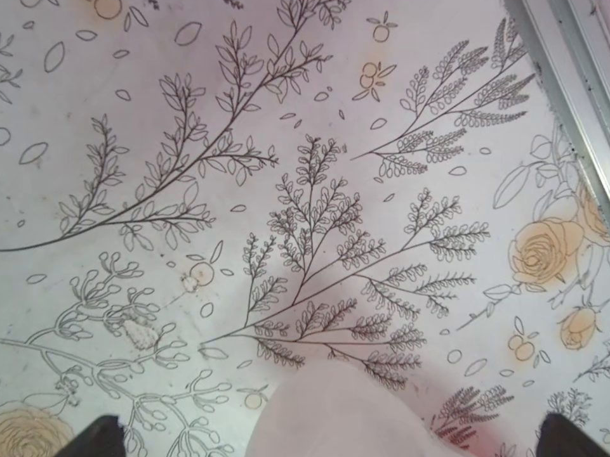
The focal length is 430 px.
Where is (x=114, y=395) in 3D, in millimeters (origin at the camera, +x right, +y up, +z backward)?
(-75, -62, -179)

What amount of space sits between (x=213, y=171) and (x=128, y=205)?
0.109 ft

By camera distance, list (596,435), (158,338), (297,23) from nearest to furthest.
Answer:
(297,23) < (158,338) < (596,435)

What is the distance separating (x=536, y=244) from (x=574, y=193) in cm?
2.5

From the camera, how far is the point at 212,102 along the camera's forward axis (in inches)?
6.14

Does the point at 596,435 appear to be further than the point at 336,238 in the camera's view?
Yes

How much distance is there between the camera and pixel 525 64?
0.526 ft

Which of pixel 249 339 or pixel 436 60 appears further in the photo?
pixel 249 339

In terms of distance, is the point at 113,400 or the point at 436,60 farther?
the point at 113,400

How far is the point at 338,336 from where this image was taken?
18.0 cm

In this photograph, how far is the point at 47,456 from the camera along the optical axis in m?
0.183

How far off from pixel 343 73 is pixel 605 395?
18.3cm

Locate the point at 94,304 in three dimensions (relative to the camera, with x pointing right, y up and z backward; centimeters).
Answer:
(-8.0, -2.6, -17.0)

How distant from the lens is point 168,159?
0.160m

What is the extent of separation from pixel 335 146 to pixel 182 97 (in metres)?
0.058

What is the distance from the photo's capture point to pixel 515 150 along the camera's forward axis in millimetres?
167

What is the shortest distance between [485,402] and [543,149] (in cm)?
10.7

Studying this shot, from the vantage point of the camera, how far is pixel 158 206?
0.536 feet

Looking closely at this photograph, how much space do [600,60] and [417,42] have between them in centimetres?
11.9

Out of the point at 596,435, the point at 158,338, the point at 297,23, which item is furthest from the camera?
the point at 596,435

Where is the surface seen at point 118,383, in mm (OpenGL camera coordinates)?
(-73, -57, -178)

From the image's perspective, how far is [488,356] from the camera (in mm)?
187

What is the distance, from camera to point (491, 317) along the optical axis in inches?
7.19
